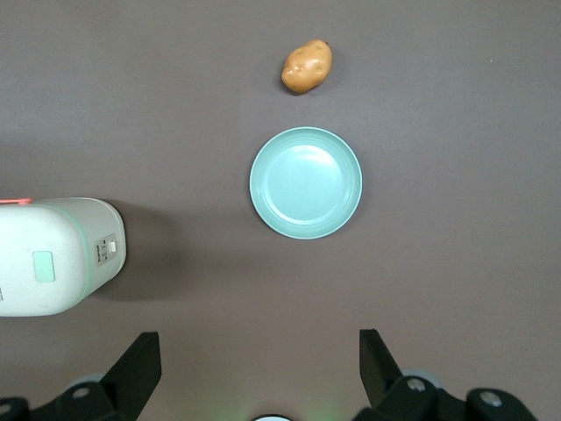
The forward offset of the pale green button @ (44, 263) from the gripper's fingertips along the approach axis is 29.8 centimeters.
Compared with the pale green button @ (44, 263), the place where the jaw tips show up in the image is lower.
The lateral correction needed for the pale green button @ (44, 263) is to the left.
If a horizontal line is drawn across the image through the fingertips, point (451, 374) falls below it.
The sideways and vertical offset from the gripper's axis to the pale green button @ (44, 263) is 32.2 centimeters to the left and 5.7 centimeters down.
